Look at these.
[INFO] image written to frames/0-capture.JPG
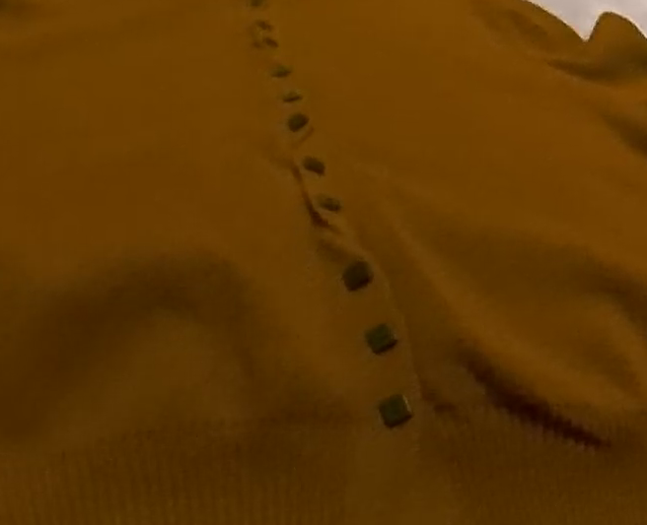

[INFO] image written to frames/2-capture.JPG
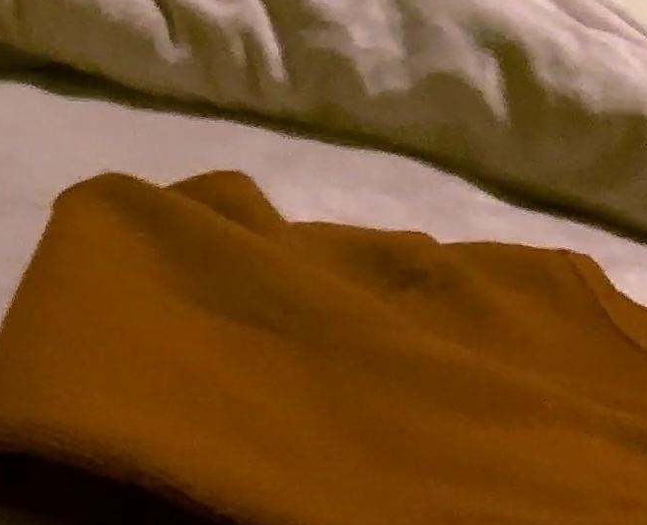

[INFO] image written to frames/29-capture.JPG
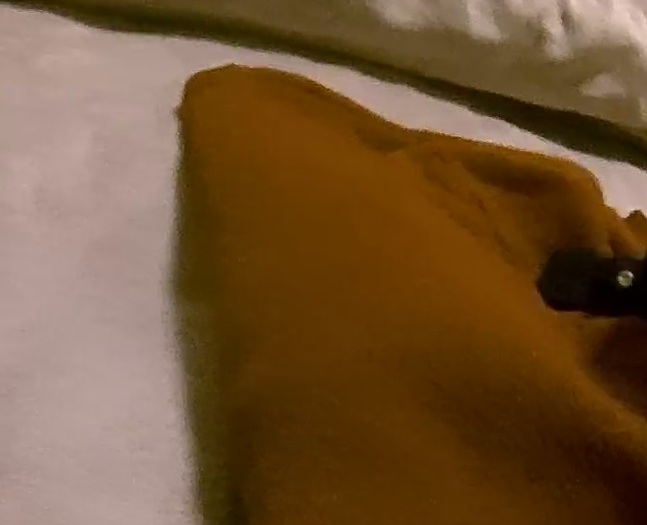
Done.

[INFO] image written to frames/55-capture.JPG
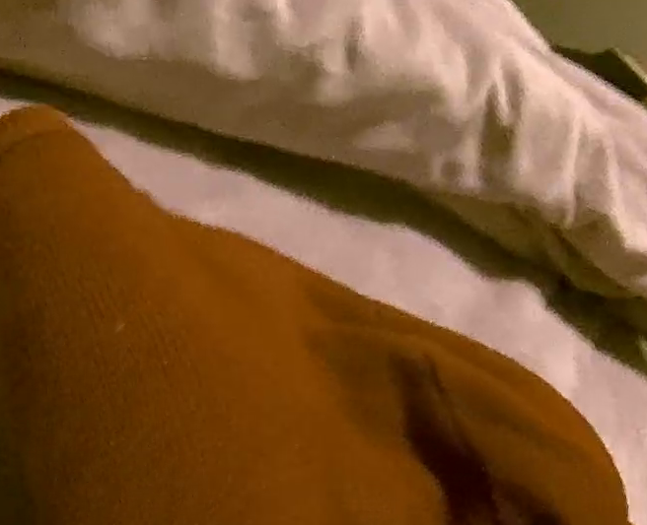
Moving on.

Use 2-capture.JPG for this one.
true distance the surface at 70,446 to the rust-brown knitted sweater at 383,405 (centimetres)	9.2
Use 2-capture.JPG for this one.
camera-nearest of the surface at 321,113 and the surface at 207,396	surface at 207,396
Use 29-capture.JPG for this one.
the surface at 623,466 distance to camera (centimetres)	15.5
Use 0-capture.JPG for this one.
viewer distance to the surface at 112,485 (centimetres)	21.7
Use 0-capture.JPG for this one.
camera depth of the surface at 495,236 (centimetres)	31.4
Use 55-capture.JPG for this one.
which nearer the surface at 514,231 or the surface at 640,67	surface at 514,231
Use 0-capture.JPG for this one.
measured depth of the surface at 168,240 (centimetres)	27.9
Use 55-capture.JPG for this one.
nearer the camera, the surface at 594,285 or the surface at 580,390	surface at 580,390
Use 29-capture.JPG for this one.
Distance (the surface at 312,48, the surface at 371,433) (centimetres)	39.3
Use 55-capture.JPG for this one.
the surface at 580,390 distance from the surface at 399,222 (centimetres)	17.7
